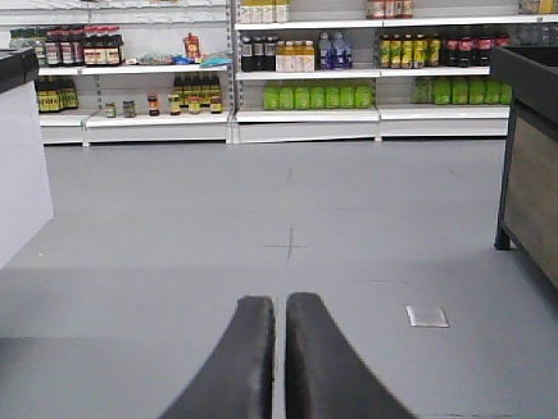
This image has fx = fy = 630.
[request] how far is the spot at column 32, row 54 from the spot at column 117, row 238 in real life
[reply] 100 centimeters
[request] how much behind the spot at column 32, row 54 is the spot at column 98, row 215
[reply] 108 centimeters
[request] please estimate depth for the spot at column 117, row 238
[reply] 260 centimeters
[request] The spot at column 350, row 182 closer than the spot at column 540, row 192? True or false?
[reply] false
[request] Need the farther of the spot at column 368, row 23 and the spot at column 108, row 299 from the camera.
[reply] the spot at column 368, row 23
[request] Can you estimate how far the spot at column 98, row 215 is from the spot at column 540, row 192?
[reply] 184 centimeters
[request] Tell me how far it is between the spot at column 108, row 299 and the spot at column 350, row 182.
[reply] 148 centimeters
